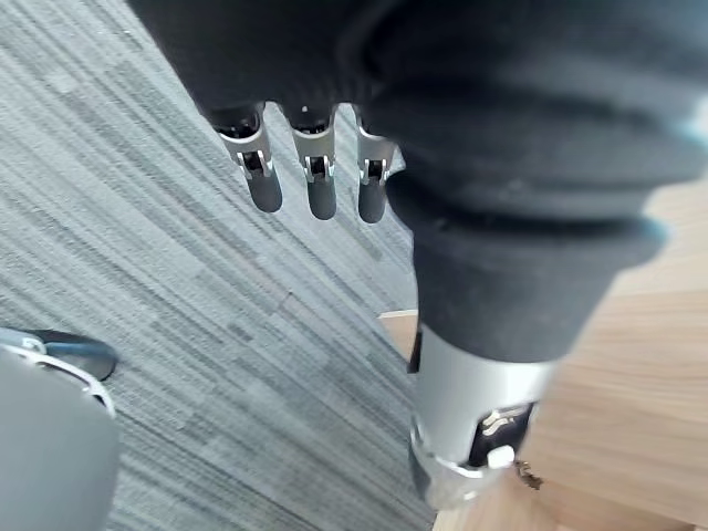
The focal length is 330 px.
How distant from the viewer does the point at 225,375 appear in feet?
1.874

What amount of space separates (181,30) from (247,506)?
0.676 m

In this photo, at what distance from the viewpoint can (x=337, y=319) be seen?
0.709 metres

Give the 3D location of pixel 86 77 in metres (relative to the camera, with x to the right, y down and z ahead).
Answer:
(-0.440, -0.313, 0.531)

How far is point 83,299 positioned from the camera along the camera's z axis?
0.485 metres

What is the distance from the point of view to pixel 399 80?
44 millimetres

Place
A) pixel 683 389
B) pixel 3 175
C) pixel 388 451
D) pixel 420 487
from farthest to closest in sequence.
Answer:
pixel 388 451, pixel 3 175, pixel 683 389, pixel 420 487

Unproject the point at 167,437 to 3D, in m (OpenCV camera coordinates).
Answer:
(-0.299, 0.245, 0.514)

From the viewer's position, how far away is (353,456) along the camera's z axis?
0.677 metres

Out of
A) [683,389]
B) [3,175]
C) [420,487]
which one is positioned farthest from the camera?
[3,175]

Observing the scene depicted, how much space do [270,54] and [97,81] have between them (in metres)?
0.694

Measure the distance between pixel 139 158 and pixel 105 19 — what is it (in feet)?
0.808

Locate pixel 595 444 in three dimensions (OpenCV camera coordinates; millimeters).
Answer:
(348, 253, 511)

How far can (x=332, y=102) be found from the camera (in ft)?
0.202

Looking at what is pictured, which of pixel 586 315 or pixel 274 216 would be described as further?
pixel 274 216

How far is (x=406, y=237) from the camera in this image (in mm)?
859

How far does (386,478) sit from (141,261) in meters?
0.625

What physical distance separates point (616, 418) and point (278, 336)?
1.754 feet

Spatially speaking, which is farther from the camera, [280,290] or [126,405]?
[280,290]

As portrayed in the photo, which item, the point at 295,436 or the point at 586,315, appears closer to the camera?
the point at 586,315

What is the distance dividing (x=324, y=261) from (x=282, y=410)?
11.82 inches

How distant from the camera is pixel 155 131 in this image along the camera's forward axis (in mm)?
573

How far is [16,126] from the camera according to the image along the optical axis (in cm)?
47.1
